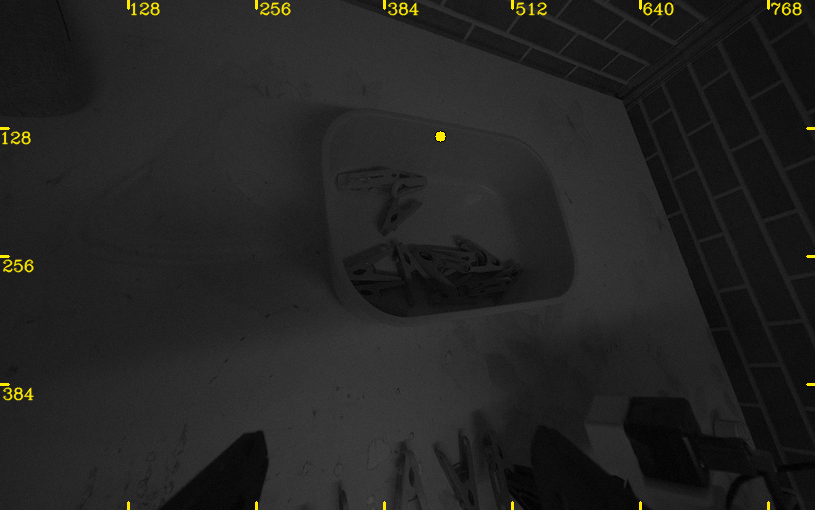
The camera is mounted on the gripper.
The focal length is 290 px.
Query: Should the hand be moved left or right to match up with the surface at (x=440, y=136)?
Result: It's right for the surface at (x=440, y=136).
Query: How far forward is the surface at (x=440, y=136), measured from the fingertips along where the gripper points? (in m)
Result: Around 0.239 m to go.
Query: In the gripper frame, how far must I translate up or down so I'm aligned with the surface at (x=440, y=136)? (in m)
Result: A correction of 0.072 m up.
